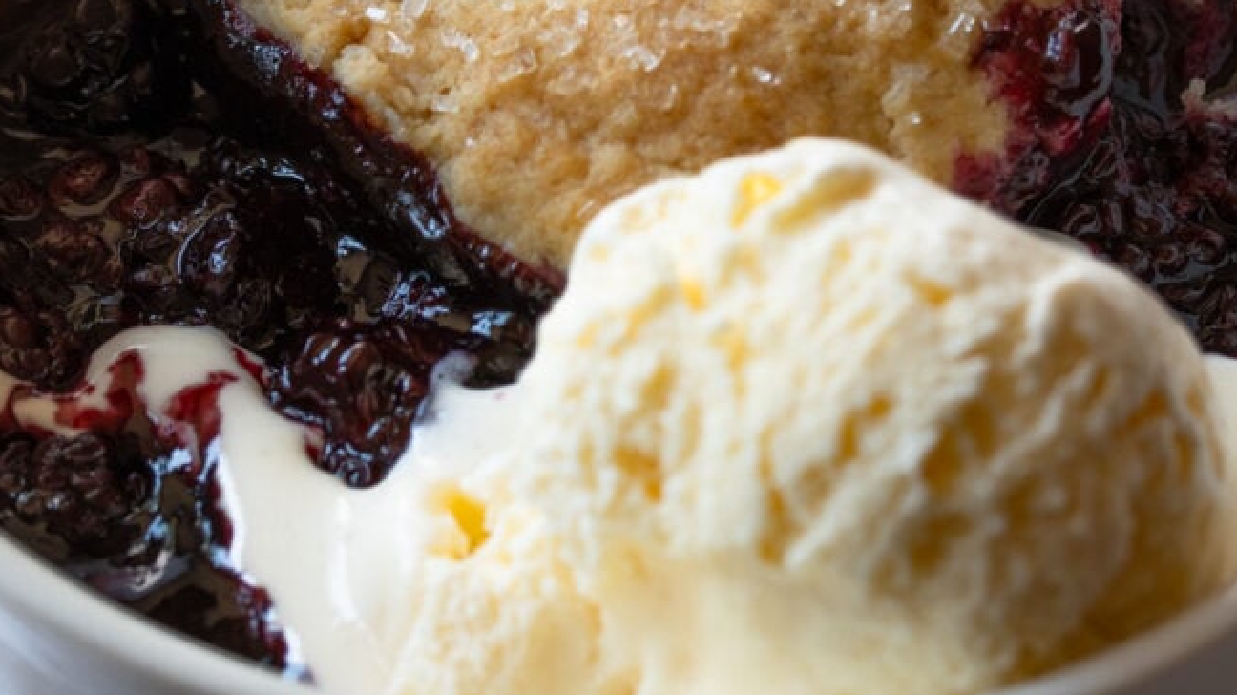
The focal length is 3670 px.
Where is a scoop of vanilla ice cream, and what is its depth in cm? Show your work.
Location: (812, 466)
Endpoints: (394, 600), (1205, 377)
Size in the image = √((1205 − 394)² + (600 − 377)²) = 841 px
Actual size ≈ 5.7 cm
Distance = focal length × actual size ÷ size in the image = 3670 × 5.7 ÷ 841 = 24.9 cm
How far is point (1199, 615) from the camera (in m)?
0.25
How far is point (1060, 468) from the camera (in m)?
0.24
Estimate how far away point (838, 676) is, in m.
0.25
